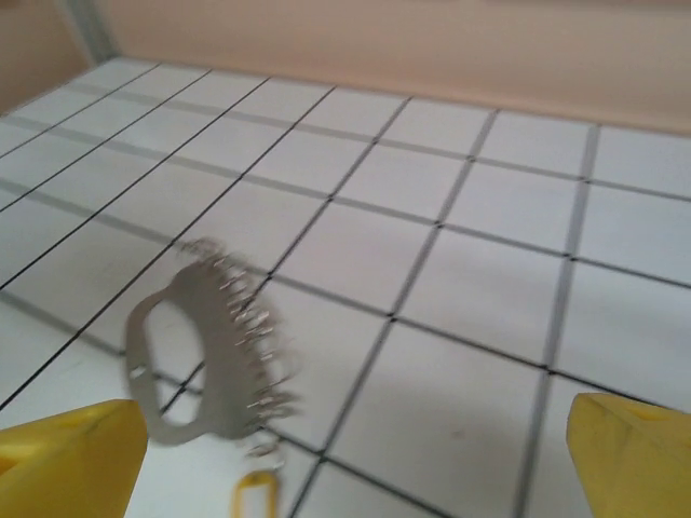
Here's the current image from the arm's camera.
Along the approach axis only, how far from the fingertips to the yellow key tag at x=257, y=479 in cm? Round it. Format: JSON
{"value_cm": 8}
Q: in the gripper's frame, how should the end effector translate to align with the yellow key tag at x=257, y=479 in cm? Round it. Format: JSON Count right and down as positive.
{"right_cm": -5, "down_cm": 13}
